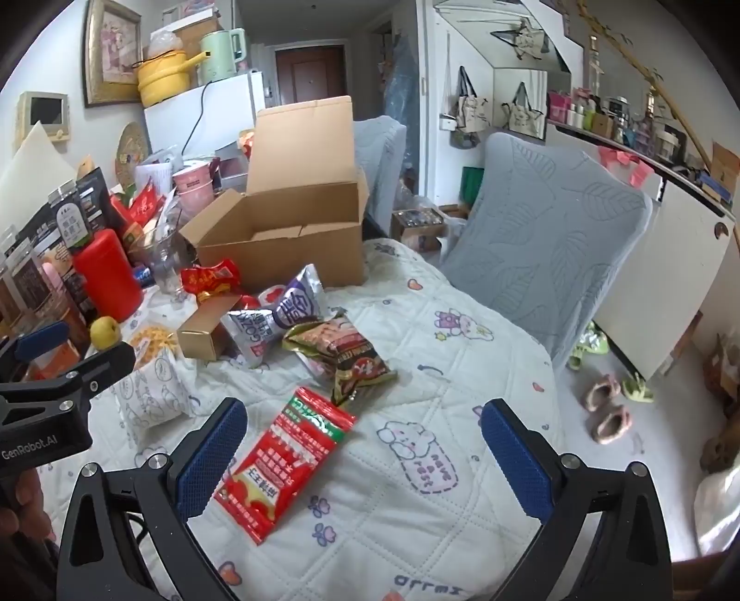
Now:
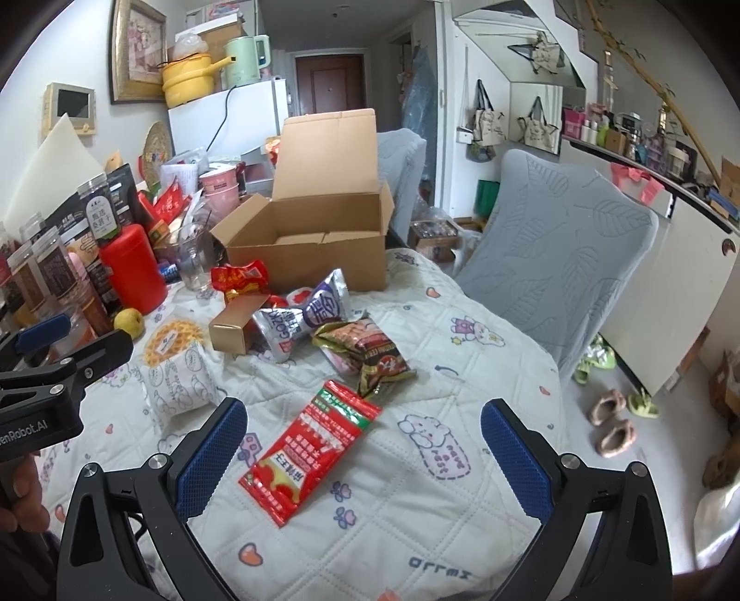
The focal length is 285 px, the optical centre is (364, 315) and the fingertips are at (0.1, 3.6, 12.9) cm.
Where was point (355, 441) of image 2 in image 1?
[330, 454]
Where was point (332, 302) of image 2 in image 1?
[305, 300]
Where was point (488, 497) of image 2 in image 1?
[478, 510]
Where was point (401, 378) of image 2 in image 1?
[381, 381]
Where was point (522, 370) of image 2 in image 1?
[513, 365]
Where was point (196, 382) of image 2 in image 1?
[167, 392]
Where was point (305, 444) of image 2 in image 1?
[277, 458]
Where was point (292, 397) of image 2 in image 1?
[264, 406]
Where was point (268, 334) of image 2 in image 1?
[237, 338]
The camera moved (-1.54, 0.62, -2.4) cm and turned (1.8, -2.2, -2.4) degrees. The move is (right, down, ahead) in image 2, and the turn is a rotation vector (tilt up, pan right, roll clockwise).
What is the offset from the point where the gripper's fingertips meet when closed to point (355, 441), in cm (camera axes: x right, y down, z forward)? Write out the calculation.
Same point in image 1: (330, 454)
Lens distortion: too large to triangulate
Depth ≈ 21.9 cm
Right of the camera ≈ -0.7 cm
Down from the camera ≈ 10.4 cm
Offset = (right, down, depth) − fingertips = (-0.7, 10.4, 21.9) − (0.1, 3.6, 12.9) = (-0.8, 6.8, 9.0) cm
Between the fingers? no
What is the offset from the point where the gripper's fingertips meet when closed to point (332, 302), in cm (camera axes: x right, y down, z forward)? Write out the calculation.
Same point in image 1: (305, 300)
Lens distortion: too large to triangulate
Depth ≈ 33.4 cm
Right of the camera = (x − centre x) × depth / focal length = (332 − 364) × 33.4 / 285 = -3.8 cm
Down from the camera = (y − centre y) × depth / focal length = (302 − 315) × 33.4 / 285 = -1.5 cm
Offset = (right, down, depth) − fingertips = (-3.8, -1.5, 33.4) − (0.1, 3.6, 12.9) = (-3.9, -5.1, 20.5) cm
Between the fingers? no
